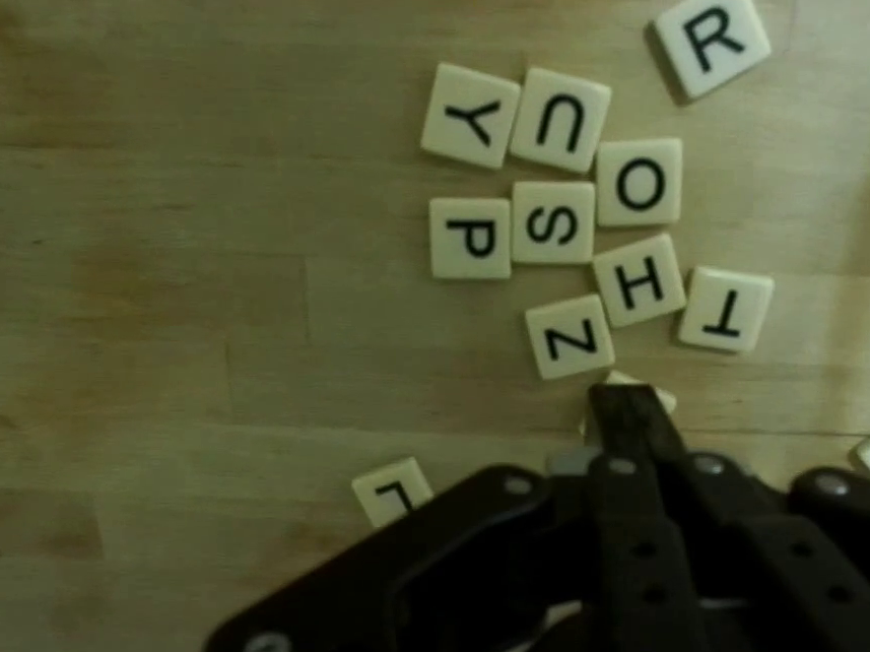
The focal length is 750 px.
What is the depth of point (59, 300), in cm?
18.7
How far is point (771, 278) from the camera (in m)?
0.176
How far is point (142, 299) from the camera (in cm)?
18.5
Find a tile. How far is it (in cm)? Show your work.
Pixel: (564, 101)
Edge pixels: (548, 164), (571, 76)
Span in the image = √((571 − 548)² + (164 − 76)²) = 91 px
Actual span ≈ 1.9 cm
Distance = focal length × actual span ÷ span in the image = 750 × 1.9 ÷ 91 = 15.7 cm
